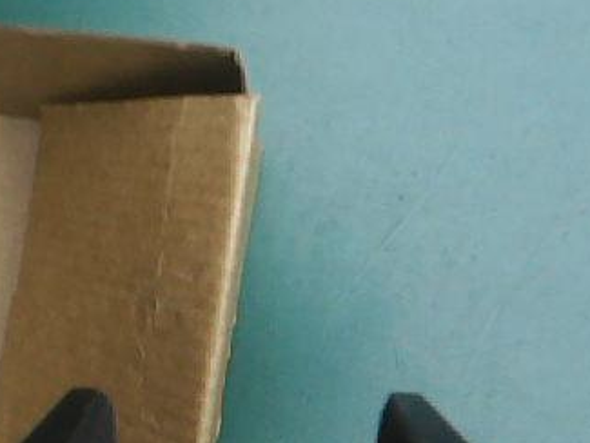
For this image, determine the depth of point (24, 8). (in centimetres) A rough figure will do. Return JSON.
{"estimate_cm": 30}
So how far away from us is point (8, 420) in this picture in centimetres? A rough figure will do. Return JSON.
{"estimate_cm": 28}
Estimate the real-world distance between point (287, 340) and point (509, 59). (in centimetres) A rough figure will do. Return JSON.
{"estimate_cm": 12}
So how far away from us is point (287, 340) in this picture in centimetres? A rough figure will do. Return JSON.
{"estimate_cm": 30}
